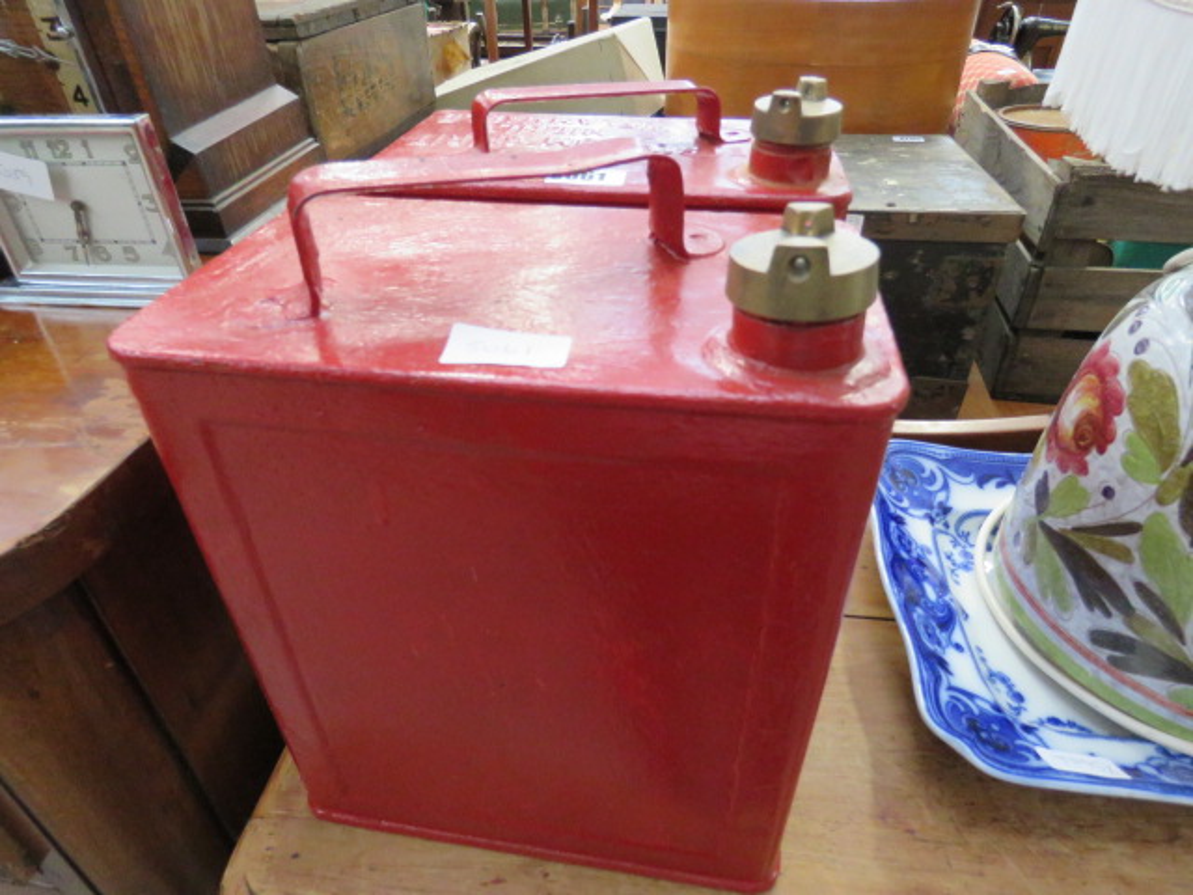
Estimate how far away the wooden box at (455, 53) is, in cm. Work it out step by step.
Edges: (440, 22), (440, 84)
Physical span ≈ 14.7 cm
Span in pixels = 84 - 22 = 62 px
Focal length ≈ 800 px
Distance = focal length * physical span / span in pixels = 800 * 14.7 / 62 = 189.7 cm
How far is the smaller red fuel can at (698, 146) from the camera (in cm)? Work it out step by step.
Edges: (377, 155), (845, 176)
Physical span ≈ 33.1 cm
Span in pixels = sqrt((845 - 377)^2 + (176 - 155)^2) = 468 px
Distance = focal length * physical span / span in pixels = 800 * 33.1 / 468 = 56.6 cm
